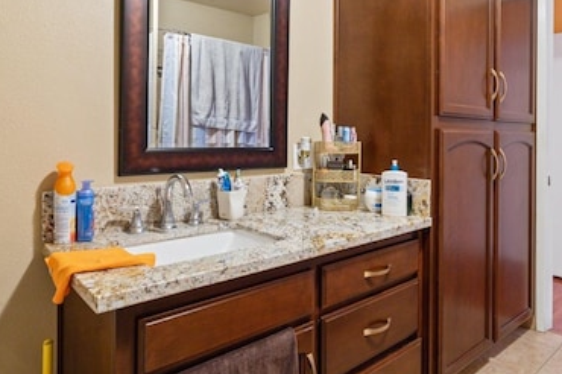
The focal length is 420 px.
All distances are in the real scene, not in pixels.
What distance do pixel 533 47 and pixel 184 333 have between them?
2326 millimetres

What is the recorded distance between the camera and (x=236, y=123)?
1698mm

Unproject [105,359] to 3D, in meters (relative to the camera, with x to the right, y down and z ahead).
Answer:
(-0.38, 0.38, 1.02)

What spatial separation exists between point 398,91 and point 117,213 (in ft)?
3.88

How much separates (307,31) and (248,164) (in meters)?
0.70

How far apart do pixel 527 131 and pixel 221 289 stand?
1.99 meters

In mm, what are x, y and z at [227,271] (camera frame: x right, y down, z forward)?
(-129, 202, 1082)

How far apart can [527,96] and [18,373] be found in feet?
8.27

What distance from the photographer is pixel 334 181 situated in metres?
1.80

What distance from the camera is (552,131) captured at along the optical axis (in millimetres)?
3147

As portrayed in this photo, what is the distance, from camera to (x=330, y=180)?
1.80 metres

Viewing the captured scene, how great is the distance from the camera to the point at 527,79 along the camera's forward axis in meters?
2.18

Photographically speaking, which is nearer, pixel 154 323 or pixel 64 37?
pixel 154 323

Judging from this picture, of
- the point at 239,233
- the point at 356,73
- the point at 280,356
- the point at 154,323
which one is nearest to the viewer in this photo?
the point at 154,323

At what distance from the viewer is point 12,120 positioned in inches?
50.6

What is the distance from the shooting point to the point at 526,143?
222 cm

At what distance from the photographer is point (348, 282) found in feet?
4.62

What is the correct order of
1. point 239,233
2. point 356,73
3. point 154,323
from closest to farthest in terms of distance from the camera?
point 154,323
point 239,233
point 356,73

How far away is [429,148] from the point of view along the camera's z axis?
1648mm

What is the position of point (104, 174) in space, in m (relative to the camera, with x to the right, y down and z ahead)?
(-0.59, -0.05, 1.45)

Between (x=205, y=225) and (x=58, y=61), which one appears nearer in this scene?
(x=58, y=61)

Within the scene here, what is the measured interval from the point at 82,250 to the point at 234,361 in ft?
1.75
